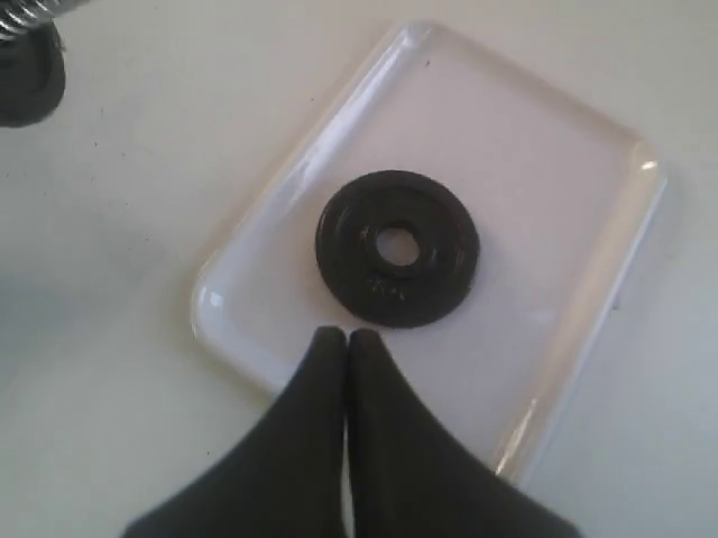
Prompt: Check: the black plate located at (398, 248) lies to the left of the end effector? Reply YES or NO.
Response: NO

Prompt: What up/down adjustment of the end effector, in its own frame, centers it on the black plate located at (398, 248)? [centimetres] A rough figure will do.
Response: Down: 4 cm

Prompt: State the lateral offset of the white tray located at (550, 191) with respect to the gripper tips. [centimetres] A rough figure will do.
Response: Right: 12 cm

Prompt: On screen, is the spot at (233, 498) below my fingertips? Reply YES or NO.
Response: YES

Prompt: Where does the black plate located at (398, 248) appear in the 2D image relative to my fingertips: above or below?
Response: Above

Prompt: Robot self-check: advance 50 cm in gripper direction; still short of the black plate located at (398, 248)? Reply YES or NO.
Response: NO

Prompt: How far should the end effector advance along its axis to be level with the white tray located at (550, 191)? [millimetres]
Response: Roughly 229 mm

